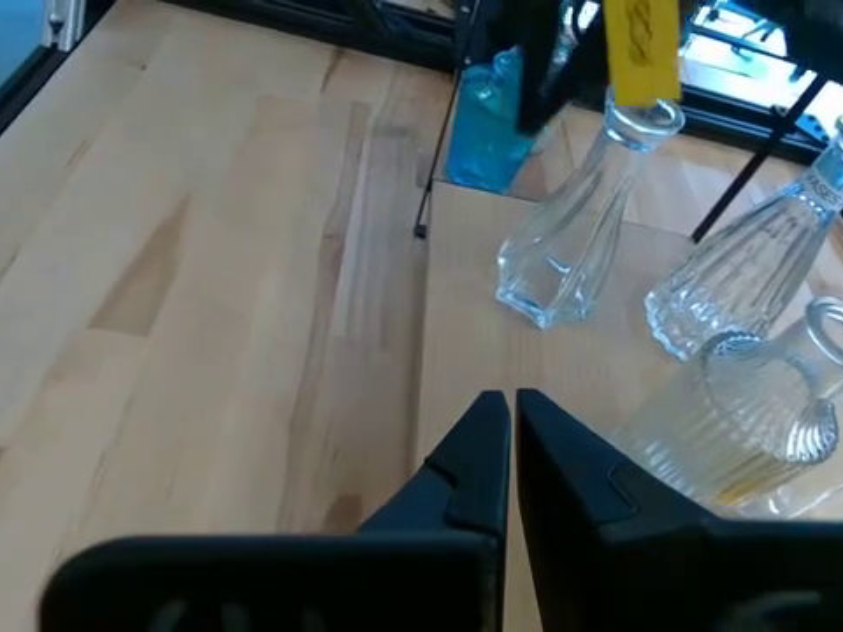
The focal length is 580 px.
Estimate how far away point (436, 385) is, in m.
0.286
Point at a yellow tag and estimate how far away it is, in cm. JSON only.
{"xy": [640, 78], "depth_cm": 18.7}
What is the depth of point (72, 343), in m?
0.297
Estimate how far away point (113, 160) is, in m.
0.380
